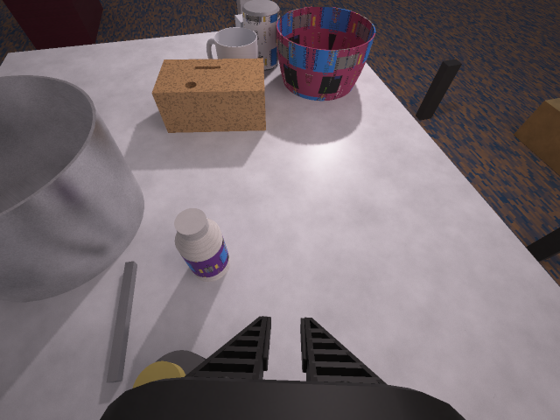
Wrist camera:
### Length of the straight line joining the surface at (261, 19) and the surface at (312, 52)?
about 14.7 cm

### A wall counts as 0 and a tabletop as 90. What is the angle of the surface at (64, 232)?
about 3°

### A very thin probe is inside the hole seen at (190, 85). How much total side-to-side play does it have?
about 1.8 cm

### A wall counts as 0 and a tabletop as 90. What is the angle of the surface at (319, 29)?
about 6°

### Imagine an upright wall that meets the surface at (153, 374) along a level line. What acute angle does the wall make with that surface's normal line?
about 0°

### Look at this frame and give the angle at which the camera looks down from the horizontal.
about 56°

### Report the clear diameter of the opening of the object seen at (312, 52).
about 17.8 cm

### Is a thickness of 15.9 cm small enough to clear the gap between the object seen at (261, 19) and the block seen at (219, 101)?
no

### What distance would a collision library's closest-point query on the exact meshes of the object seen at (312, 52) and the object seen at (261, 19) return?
about 1.1 cm

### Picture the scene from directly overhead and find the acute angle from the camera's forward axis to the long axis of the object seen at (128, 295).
about 11°

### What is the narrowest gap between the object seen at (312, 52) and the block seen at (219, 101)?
about 4.1 cm

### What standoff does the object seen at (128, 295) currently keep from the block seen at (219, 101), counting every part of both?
about 24.9 cm

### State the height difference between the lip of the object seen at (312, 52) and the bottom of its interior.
about 9.6 cm

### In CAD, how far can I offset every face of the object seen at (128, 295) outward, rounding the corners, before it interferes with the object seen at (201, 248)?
about 6.7 cm

